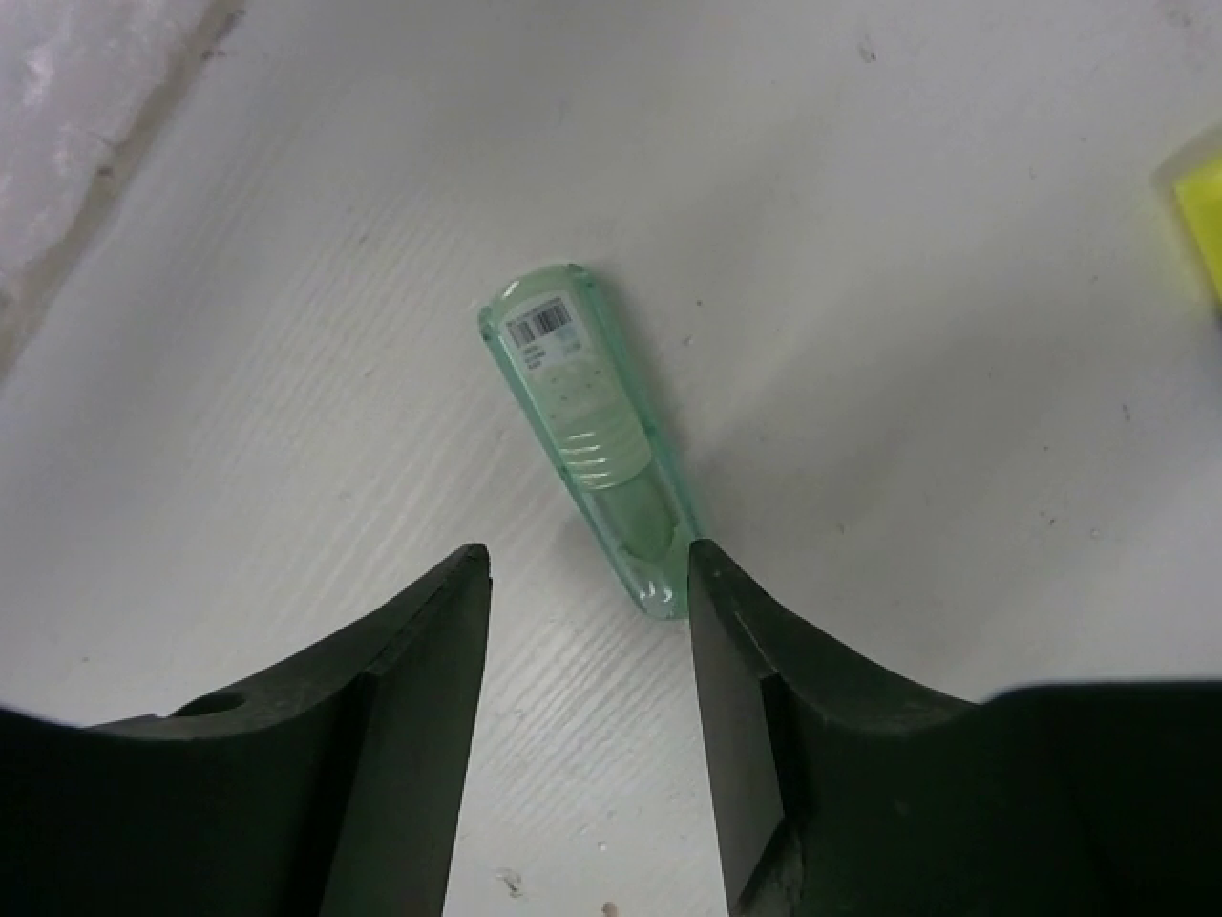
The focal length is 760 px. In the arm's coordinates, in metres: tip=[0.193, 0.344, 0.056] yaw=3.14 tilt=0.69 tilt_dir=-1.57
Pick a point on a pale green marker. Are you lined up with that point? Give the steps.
Pale green marker: pixel (585, 411)
Spot straight below the gripper: (592, 531)
Error right in the picture ≈ -0.001 m
Error up in the picture ≈ 0.027 m
Picture right, in the arm's axes = (cos(yaw), sin(yaw)) = (cos(3.14), sin(3.14)) = (-1.000, 0.002)
Picture up, in the arm's axes = (-sin(yaw), cos(yaw)) = (-0.002, -1.000)
Move = error right · picture right + error up · picture up = -0.001 · (-1.000, 0.002) + 0.027 · (-0.002, -1.000) = (0.001, -0.027) m
Goal = tip + move = (0.193, 0.344) + (0.001, -0.027) = (0.194, 0.317) m
Distance to move = √(0.001² + (-0.027)²) = 0.027 m
Lined up (within 0.02 m)? 0.027 ≥ 0.02, so no
